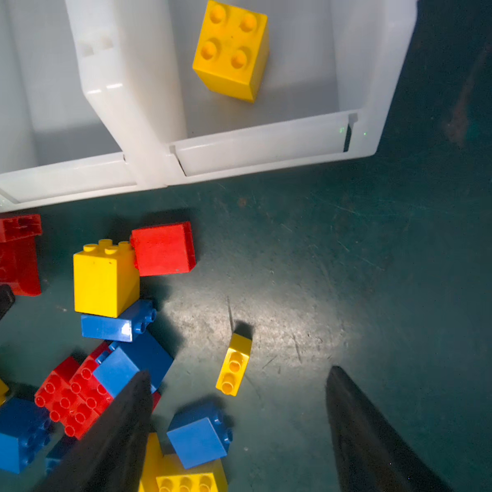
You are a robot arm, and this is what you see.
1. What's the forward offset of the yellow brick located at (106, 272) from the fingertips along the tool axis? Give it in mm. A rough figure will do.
90 mm
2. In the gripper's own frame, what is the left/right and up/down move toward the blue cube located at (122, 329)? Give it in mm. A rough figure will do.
Left: 72 mm, then down: 52 mm
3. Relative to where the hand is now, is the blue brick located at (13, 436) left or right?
Left
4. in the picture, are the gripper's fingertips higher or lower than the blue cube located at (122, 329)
Lower
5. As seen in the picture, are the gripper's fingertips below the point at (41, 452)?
No
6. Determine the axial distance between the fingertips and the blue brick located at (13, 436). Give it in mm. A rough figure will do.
66 mm
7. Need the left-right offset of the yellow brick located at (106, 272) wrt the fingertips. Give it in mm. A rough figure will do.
Left: 80 mm
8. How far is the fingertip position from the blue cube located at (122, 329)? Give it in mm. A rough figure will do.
118 mm
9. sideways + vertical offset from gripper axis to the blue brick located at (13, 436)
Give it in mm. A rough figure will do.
Left: 170 mm, then down: 146 mm
